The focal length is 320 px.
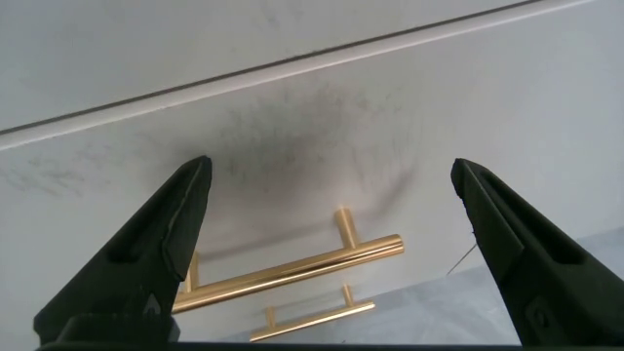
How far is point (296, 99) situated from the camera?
16.1 centimetres

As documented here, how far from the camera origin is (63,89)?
12.6cm

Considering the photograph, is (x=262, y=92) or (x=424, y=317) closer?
(x=262, y=92)

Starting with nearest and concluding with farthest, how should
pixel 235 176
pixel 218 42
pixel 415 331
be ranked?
pixel 218 42 < pixel 235 176 < pixel 415 331

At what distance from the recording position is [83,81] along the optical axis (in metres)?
0.125

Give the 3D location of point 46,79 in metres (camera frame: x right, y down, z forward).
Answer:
(-0.101, -0.037, 0.121)

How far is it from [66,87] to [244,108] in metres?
0.072

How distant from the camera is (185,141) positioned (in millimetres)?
164

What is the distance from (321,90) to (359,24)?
3.4cm

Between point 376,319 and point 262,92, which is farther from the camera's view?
point 376,319

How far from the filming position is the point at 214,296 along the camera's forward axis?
0.688ft

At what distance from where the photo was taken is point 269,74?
15.3cm

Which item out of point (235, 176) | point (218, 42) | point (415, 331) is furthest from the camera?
point (415, 331)

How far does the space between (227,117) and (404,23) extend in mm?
96

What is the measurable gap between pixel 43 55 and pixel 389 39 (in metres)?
0.142

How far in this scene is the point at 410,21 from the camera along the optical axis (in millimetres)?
148

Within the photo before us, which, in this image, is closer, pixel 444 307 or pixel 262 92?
pixel 262 92

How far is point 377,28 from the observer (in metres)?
0.147

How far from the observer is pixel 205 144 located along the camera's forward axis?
0.555 ft

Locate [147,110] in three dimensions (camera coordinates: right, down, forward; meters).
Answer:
(-0.073, -0.030, 0.144)

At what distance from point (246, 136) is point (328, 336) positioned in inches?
21.81

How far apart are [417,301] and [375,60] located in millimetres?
589

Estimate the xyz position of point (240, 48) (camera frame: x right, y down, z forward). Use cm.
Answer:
(-3.0, -5.5, 13.7)
